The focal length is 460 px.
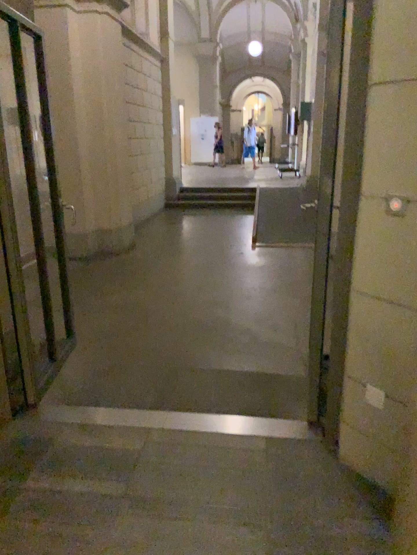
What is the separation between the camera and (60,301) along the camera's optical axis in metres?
3.10

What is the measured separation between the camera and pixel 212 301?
4.25m

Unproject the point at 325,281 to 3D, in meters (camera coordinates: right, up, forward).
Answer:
(0.57, -0.05, 2.24)

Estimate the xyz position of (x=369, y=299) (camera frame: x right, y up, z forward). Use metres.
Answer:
(0.67, -0.11, 1.90)

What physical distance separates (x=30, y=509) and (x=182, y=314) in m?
2.23

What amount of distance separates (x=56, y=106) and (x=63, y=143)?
39 centimetres

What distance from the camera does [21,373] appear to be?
2.56 metres

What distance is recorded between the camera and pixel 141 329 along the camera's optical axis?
3652mm

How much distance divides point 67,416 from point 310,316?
142cm

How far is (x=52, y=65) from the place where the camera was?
4.35 metres

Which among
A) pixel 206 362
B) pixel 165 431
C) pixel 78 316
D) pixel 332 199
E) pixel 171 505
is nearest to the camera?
pixel 171 505

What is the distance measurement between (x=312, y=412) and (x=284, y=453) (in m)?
0.32

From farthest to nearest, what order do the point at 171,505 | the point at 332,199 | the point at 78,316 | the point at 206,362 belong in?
the point at 78,316
the point at 206,362
the point at 332,199
the point at 171,505

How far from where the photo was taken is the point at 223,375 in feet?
9.61

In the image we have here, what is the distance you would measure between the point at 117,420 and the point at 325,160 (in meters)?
1.72

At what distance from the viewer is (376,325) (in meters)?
1.88

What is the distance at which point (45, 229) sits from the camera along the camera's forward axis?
298 centimetres

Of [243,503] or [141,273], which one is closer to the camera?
[243,503]

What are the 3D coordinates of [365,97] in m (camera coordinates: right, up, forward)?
(0.62, 0.68, 1.81)

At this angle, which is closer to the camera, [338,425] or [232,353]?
[338,425]

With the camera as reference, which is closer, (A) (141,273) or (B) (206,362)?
(B) (206,362)

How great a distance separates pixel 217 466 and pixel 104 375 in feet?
3.68

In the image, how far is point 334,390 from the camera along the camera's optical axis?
2197 millimetres
